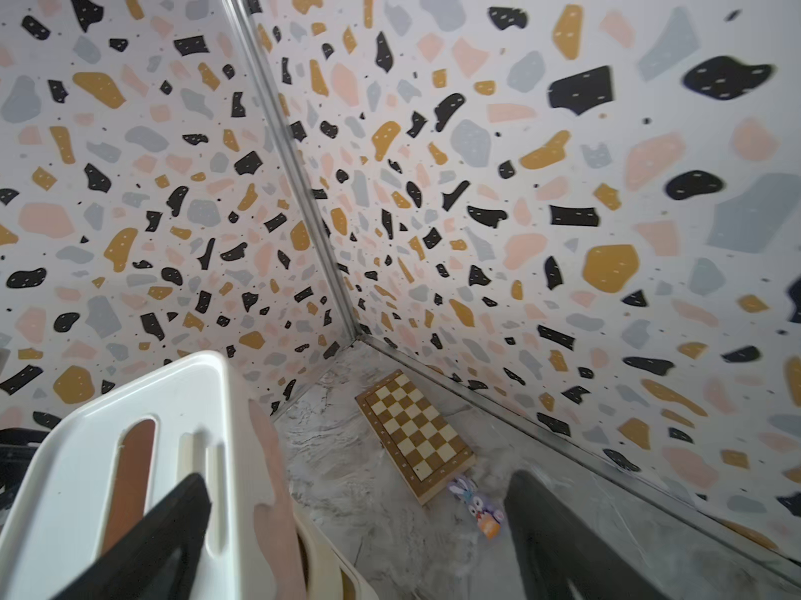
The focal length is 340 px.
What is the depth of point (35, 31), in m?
0.463
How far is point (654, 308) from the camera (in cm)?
38.3
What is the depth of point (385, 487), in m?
0.601
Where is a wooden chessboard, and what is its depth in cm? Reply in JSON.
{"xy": [424, 444], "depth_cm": 60.9}
